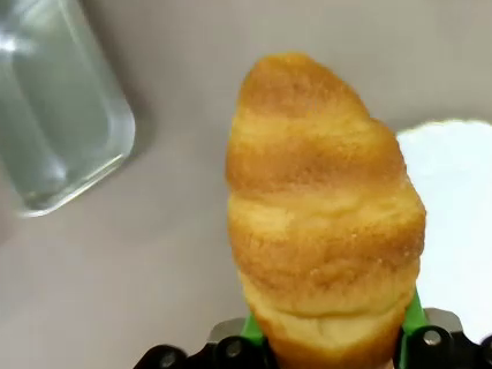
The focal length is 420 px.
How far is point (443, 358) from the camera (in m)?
0.093
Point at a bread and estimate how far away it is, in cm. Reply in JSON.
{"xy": [323, 220], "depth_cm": 10.2}
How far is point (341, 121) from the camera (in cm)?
10.2
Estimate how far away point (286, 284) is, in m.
0.105
